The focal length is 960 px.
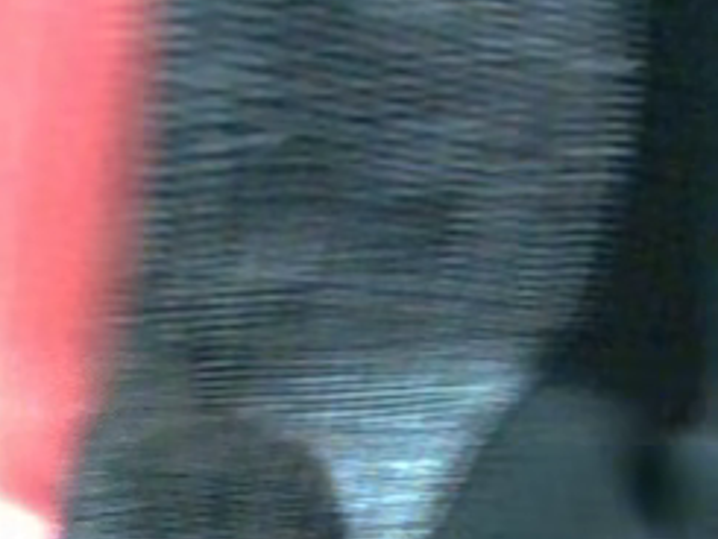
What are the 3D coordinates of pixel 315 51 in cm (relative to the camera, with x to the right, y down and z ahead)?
(-0.4, -2.2, 9.8)

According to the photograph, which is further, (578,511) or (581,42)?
(578,511)

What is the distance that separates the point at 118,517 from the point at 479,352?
0.05 metres

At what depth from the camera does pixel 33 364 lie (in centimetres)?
11.1

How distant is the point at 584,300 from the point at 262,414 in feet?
0.13

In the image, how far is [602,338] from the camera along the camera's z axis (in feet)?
0.36

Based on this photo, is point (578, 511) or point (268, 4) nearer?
point (268, 4)

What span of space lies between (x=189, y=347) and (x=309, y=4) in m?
0.04

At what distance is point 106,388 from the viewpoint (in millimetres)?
113

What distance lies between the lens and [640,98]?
0.10 metres

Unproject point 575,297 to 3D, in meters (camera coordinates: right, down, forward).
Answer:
(0.025, 0.003, 0.108)

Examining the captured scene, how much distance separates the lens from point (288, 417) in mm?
115

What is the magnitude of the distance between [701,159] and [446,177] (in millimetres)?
28

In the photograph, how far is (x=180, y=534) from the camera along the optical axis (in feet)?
0.39

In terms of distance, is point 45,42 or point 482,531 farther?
point 482,531

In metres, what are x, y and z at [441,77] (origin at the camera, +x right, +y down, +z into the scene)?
(0.009, -0.020, 0.099)

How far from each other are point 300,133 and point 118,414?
39mm

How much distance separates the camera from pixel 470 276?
10.7 cm

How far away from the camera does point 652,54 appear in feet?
0.32

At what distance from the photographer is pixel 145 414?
4.51 inches

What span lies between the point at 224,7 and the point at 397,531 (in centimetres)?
6.6
